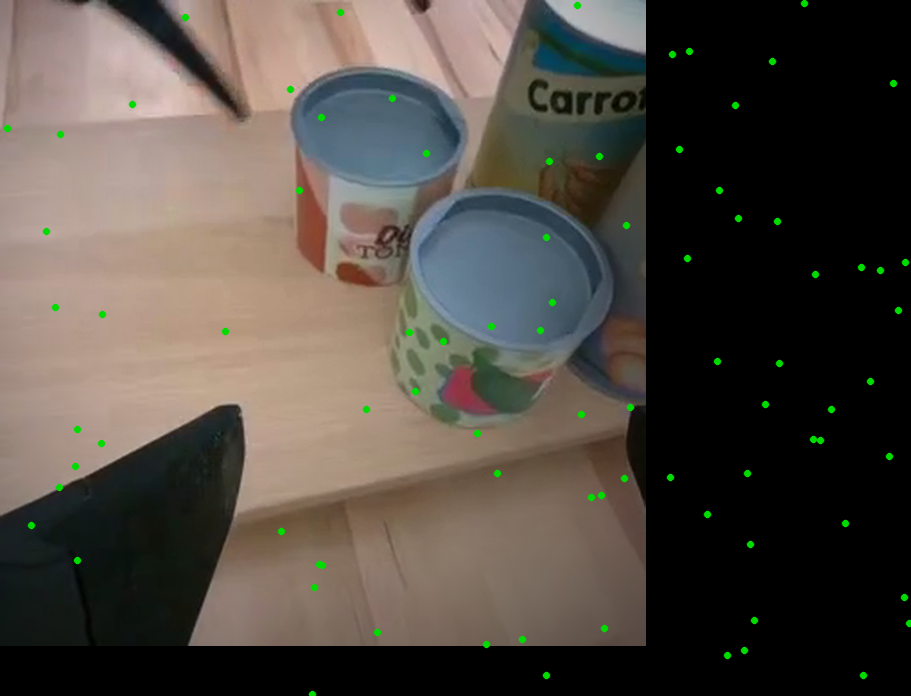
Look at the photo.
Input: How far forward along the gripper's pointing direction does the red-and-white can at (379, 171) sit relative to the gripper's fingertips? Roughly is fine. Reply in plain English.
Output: Depth-wise, along the approach, the red-and-white can at (379, 171) lies in front of the fingers by 5 inches.
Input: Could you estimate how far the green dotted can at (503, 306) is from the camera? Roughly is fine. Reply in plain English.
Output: The distance from the camera to the green dotted can at (503, 306) is 7 inches.
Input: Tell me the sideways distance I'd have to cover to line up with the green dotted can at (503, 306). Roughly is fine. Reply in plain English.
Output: The lateral move that lines the hand up with the green dotted can at (503, 306) is 1 inch right.
